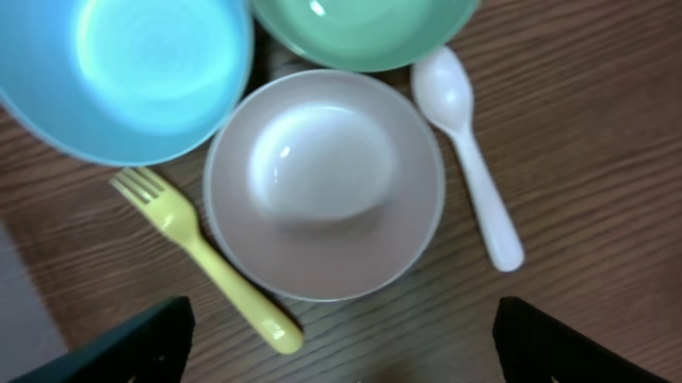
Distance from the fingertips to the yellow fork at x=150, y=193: 0.168 m.
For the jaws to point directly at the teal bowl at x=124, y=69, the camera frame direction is up.
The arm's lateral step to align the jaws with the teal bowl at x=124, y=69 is 0.124 m left.
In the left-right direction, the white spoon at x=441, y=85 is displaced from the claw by 0.060 m right.
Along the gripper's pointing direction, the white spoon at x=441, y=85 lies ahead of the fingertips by 0.139 m.
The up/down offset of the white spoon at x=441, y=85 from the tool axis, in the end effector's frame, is 0.043 m up.
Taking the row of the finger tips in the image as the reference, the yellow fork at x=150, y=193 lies above it.
